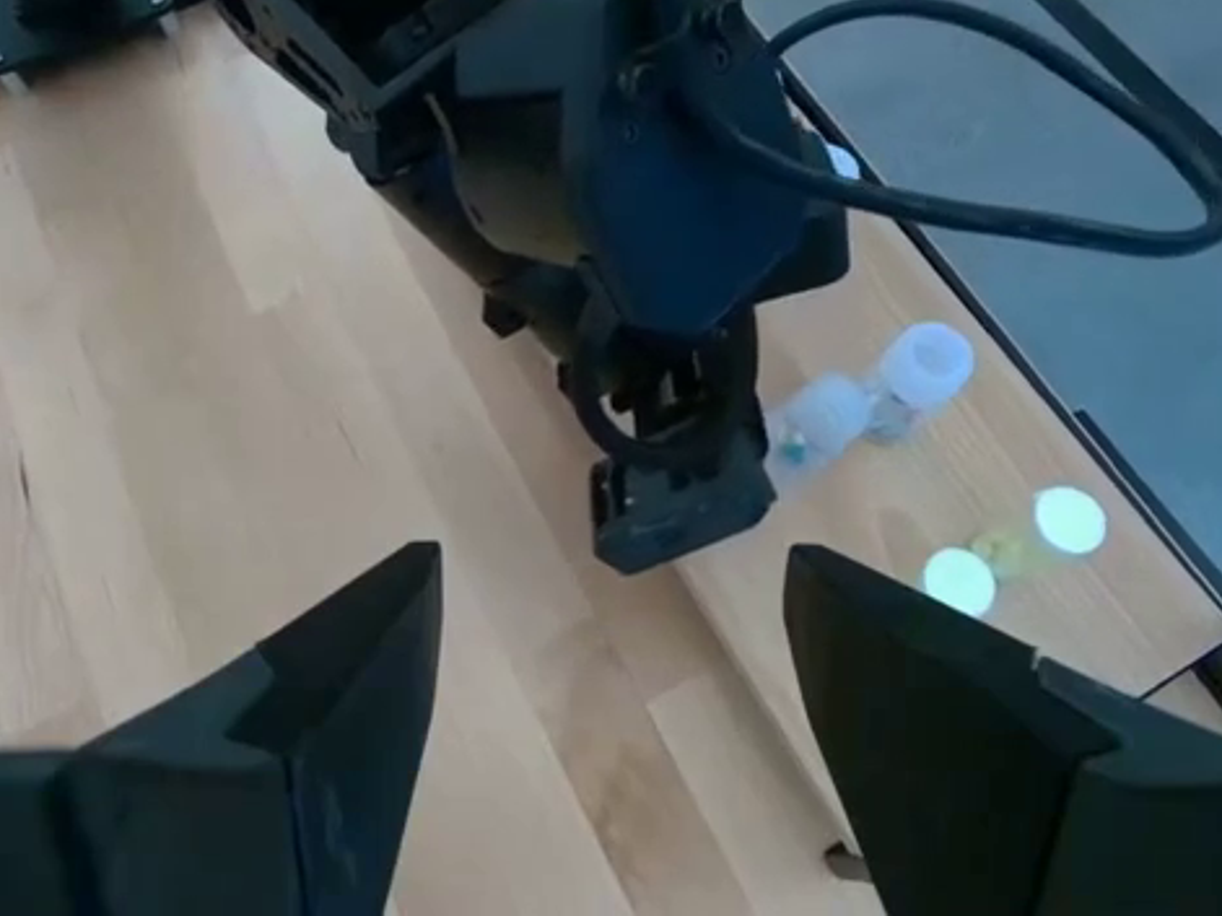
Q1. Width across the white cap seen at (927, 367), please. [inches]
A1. 1.4

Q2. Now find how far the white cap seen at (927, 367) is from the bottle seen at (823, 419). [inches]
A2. 2.0

